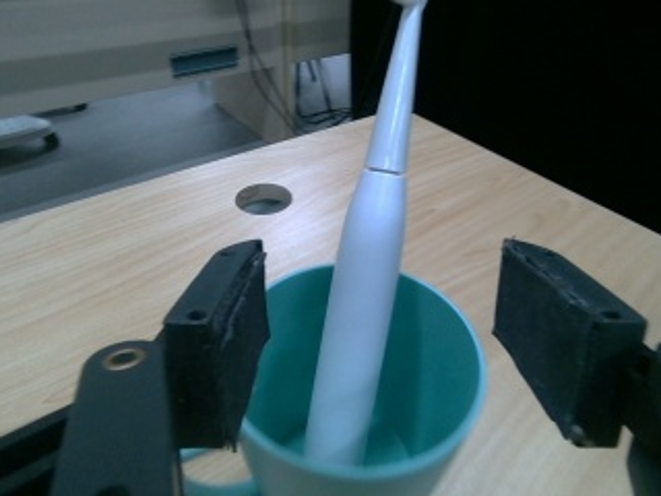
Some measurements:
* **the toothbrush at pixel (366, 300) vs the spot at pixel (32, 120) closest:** The toothbrush at pixel (366, 300).
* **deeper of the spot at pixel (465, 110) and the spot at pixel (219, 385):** The spot at pixel (465, 110).
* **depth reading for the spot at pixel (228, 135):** 172.7 cm.
